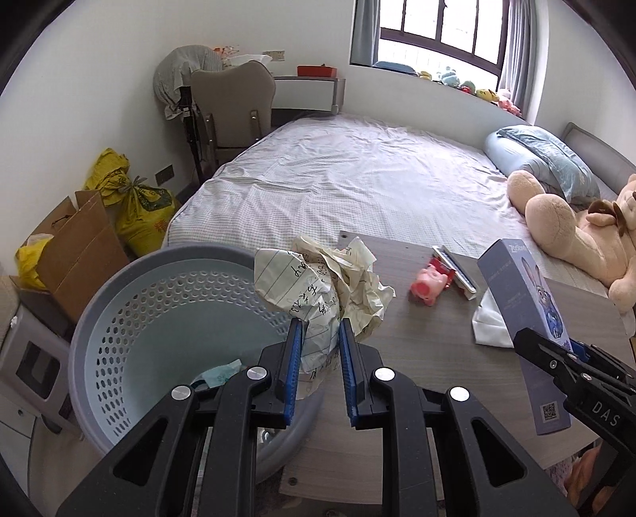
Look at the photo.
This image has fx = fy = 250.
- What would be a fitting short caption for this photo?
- Robot gripper at work in a bedroom
- Which object, the surface at (326, 354) or the perforated basket @ (131, 318), has more distance to the camera?
- The perforated basket @ (131, 318), it's more distant.
- Would you say the surface at (419, 189) lies more than 10in from where the camera is?
- Yes.
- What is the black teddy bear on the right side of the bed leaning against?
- The teddy bear by the bed isn't black; it is a light tan or peach colour.
- From where the camera stands, is the surface at (215, 355) or the surface at (167, 255) closer?
- I'd say the surface at (167, 255).
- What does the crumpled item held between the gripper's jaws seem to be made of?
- It seems to be made of thin paper with printing on it.
- Say whether the surface at (332, 358) sits closer to the lens than the surface at (129, 245) does.
- Yes.
